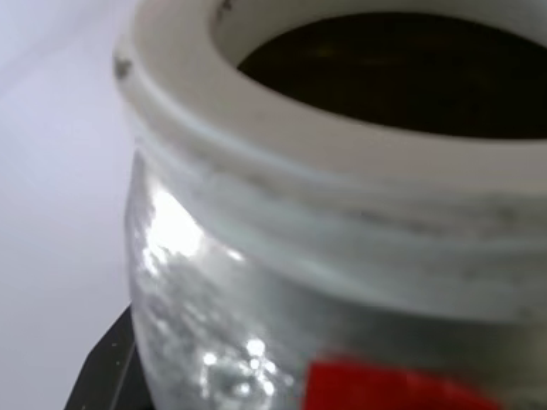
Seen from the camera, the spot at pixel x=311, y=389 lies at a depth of 4.9 cm.
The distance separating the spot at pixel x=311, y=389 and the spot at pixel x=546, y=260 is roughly 4.5 cm.
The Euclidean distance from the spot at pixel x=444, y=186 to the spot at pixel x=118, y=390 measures 5.2 cm.
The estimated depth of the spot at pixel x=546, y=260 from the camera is 7.6 cm.
